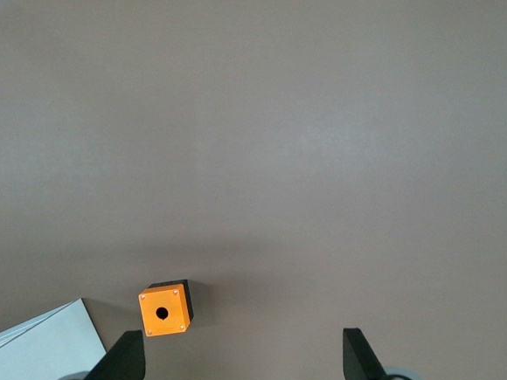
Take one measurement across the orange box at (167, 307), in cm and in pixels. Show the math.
Real span ≈ 8.6 cm
Endpoints: (141, 312), (191, 304)
Apparent span = sqrt((191 - 141)^2 + (312 - 304)^2) = 51 px
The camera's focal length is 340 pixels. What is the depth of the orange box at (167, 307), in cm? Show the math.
Distance from the camera = focal length * real span / apparent span = 340 * 8.6 / 51 = 57.3 cm
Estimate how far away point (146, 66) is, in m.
0.608
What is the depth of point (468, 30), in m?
0.588
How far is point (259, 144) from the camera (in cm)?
61.5
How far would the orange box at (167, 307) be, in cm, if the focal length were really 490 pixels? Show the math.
Distance from the camera = focal length * real span / apparent span = 490 * 8.6 / 51 = 82.6 cm
